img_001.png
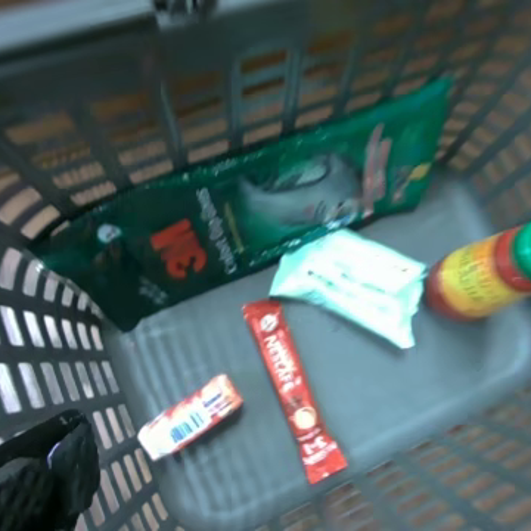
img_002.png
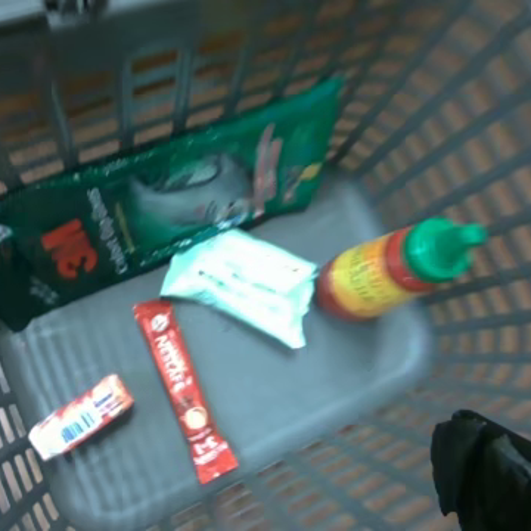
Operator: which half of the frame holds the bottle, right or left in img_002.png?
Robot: right
